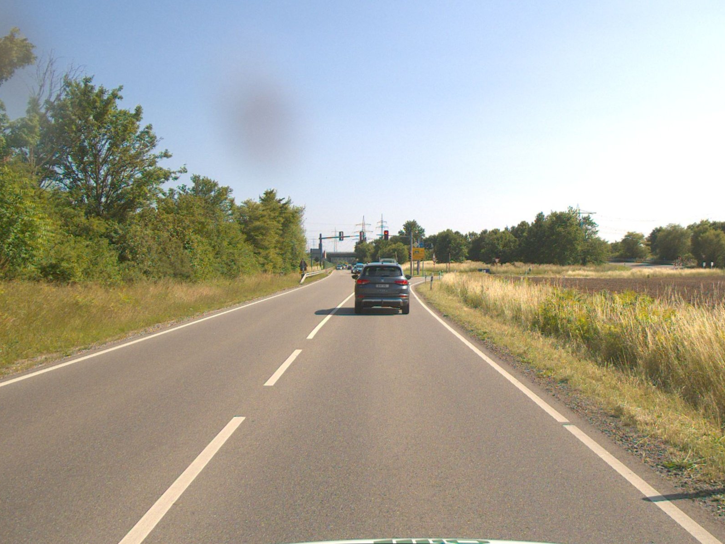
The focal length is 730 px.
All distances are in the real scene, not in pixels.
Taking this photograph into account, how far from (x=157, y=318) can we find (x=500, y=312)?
1101 cm

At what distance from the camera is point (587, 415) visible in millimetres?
7514

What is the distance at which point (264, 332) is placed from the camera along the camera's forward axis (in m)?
16.5

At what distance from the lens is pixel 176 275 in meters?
32.3

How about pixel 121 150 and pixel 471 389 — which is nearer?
pixel 471 389

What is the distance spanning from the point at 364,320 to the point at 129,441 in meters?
14.1

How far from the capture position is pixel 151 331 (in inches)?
678

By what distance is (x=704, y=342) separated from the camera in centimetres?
959

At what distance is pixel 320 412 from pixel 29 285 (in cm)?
1245

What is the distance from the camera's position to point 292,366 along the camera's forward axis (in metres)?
11.1

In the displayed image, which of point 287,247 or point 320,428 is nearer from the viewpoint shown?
point 320,428

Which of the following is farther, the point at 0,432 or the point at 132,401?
the point at 132,401

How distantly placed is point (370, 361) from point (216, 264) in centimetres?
3040

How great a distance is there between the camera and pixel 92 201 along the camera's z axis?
26.6m

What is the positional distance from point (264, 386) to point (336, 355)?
3328mm

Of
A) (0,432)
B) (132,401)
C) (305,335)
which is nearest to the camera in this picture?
(0,432)

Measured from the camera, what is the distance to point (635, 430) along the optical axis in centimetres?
690

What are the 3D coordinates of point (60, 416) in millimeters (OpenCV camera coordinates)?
(-3015, 1376, 7440)

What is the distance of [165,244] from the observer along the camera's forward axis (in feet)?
108

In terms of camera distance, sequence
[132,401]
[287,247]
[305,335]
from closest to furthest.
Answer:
[132,401] < [305,335] < [287,247]

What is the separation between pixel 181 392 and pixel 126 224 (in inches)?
847

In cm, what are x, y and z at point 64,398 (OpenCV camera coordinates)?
(-343, 139, 858)

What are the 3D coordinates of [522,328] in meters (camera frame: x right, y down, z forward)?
(4.12, 1.39, 18.66)
